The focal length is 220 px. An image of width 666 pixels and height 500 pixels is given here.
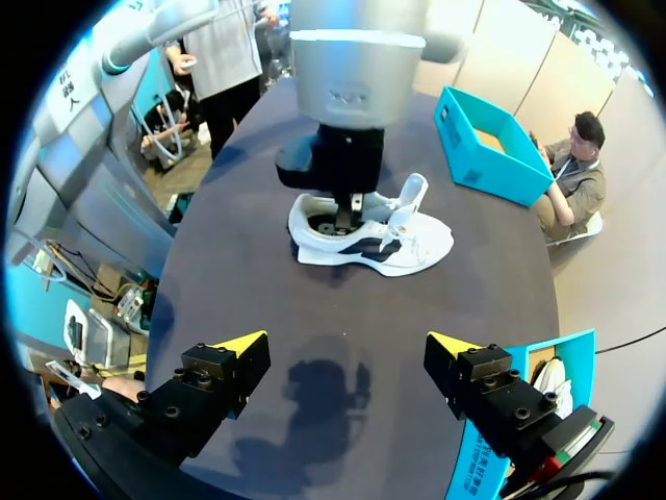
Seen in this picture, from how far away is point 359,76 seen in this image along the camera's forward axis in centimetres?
10.5

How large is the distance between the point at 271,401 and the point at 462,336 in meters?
0.354

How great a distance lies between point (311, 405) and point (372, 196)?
1.125 ft

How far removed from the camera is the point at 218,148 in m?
0.891

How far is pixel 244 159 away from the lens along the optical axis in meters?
0.482

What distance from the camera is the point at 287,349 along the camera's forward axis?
323mm

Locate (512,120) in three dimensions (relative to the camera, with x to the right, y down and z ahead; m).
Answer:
(0.610, -0.503, 0.518)

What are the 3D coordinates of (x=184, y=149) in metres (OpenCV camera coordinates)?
(-1.639, -1.074, 1.558)

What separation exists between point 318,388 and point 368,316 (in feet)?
0.480

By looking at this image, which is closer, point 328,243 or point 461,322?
point 328,243

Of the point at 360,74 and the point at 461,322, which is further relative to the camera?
the point at 461,322

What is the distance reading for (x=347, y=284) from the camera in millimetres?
375

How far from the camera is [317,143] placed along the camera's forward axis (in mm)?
177

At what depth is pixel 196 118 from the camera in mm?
1486

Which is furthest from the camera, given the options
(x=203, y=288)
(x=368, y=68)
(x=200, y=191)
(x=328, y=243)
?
(x=200, y=191)

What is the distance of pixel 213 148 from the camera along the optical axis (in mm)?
887

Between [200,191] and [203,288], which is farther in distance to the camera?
[200,191]

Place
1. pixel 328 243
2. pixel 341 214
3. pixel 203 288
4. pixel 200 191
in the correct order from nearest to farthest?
pixel 341 214 < pixel 328 243 < pixel 203 288 < pixel 200 191

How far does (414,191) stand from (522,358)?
42.6cm

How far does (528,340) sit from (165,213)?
1527mm

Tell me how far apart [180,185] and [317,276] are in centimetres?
177.2

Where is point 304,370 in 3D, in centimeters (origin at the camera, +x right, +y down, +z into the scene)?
(-6.9, 18.2, 31.2)

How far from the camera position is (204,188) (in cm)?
43.9
